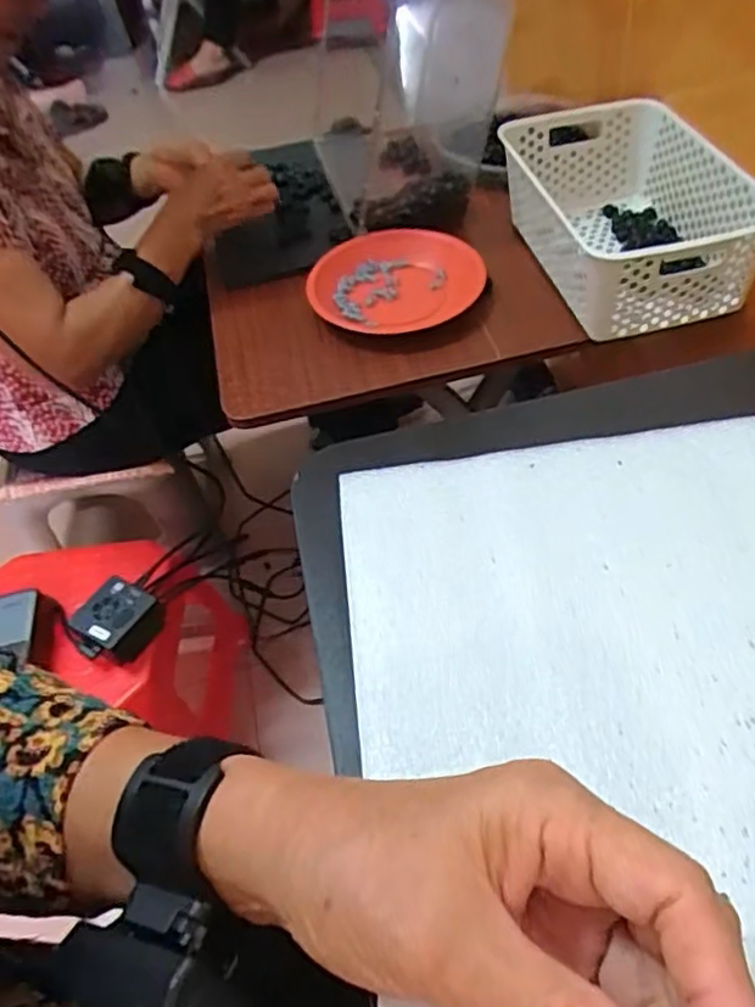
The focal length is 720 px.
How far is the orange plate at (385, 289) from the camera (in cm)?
81.7
